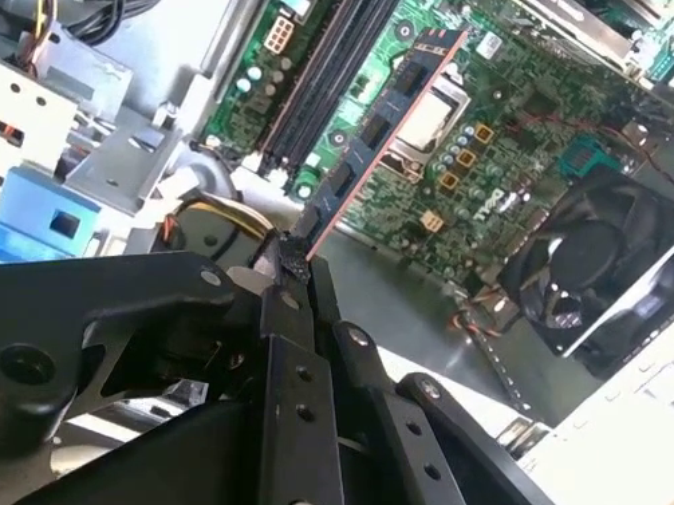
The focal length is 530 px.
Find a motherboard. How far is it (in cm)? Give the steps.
Location: (532, 106)
Endpoints: (207, 134), (666, 134)
Size in pixels = 666 - 207 = 459 px
True size ≈ 28.5 cm
Distance = focal length · true size / size in pixels = 530 · 28.5 / 459 = 32.9 cm
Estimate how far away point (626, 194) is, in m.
0.289
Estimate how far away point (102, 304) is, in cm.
8.6
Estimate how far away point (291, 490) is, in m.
0.066
